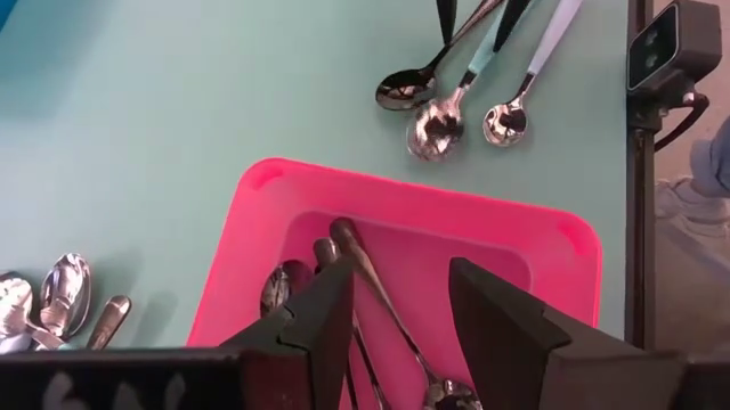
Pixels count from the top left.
Need to align with the silver spoon located at (406, 89): what's my horizontal and vertical correction, in cm? Answer in a sentence.
The move is 1.7 centimetres to the right and 4.5 centimetres up.

remaining gripper advance to the silver spoon located at (406, 89), in cm? Tell me briefly.
19.0 centimetres or so.

